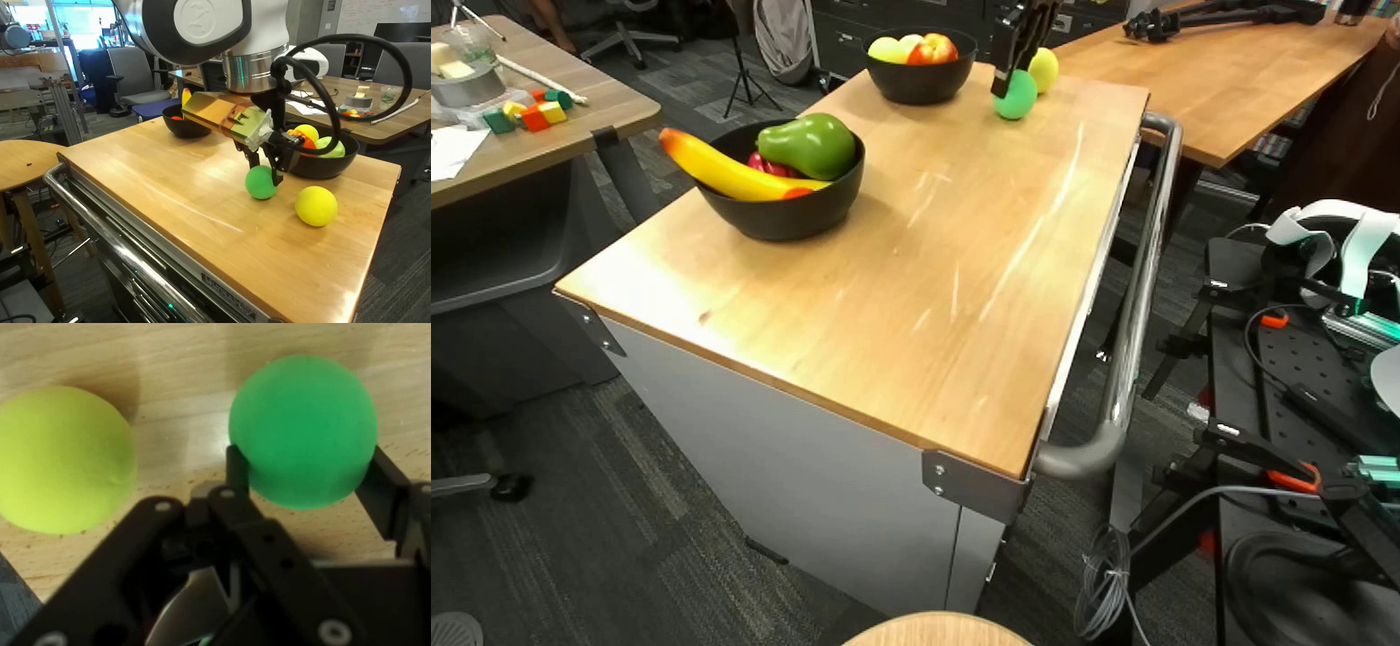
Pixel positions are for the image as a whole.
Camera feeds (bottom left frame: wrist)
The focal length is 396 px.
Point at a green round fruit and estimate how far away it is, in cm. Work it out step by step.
Pixel: (303, 422)
Edges: (246, 459), (371, 400)
Span in the image = sqrt((371 - 246)**2 + (459 - 400)**2) = 138 px
True span ~ 5.0 cm
Depth = focal length * true span / span in the image = 396 * 5.0 / 138 = 14.3 cm
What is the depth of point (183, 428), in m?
0.192
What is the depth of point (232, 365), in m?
0.174
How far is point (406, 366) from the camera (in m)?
0.175
